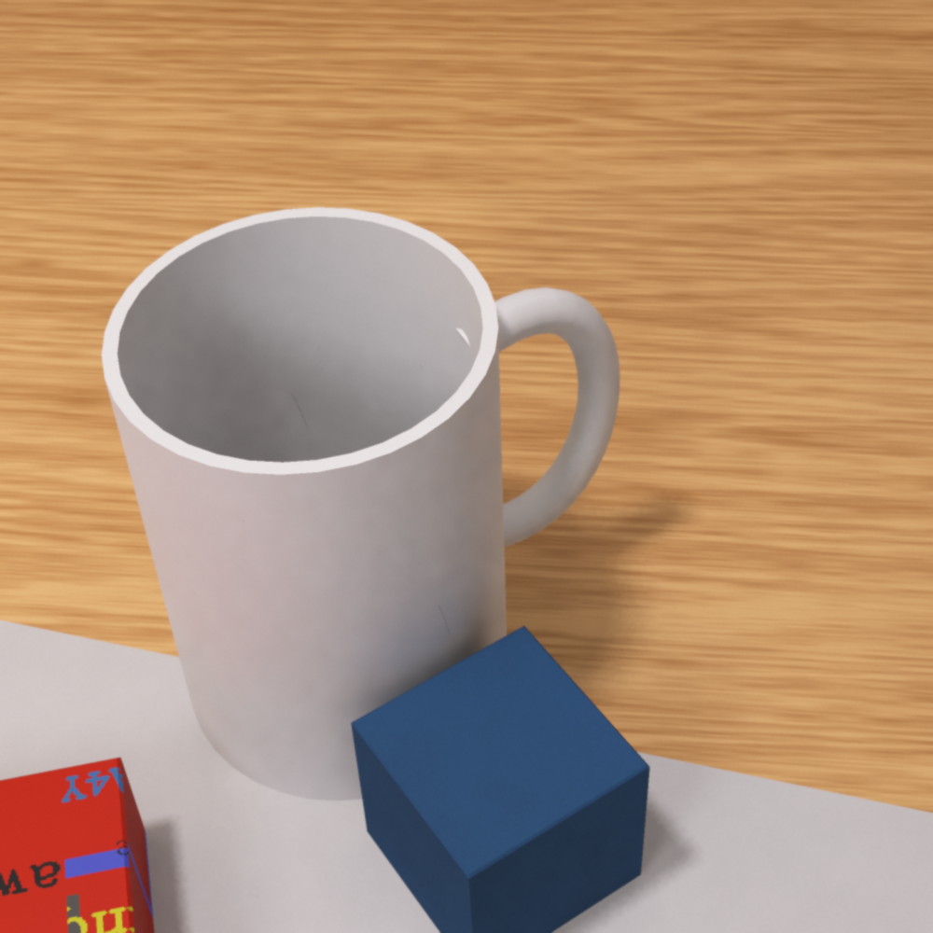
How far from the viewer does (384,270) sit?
360 mm

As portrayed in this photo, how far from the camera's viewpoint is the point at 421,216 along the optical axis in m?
0.530

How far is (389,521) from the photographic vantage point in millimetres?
317

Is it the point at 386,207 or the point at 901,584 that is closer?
the point at 901,584

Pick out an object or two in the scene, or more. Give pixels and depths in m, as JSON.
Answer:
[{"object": "block", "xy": [502, 793], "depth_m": 0.330}]

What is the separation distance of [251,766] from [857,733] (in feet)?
0.466

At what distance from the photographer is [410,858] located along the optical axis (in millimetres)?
351

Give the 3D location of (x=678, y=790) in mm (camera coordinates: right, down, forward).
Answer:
(49, 75, 380)

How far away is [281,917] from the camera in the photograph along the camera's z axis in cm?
36.2

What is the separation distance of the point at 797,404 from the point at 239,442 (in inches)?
6.49

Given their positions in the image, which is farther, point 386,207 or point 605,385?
point 386,207

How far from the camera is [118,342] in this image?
1.077 feet

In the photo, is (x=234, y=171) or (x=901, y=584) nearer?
(x=901, y=584)

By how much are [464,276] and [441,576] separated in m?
0.062

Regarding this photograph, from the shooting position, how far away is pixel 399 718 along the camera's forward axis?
1.127ft

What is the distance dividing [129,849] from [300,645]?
0.055 meters

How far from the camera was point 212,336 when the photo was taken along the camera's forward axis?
1.199 feet

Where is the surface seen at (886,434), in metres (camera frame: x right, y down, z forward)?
(0.116, -0.009, 0.456)
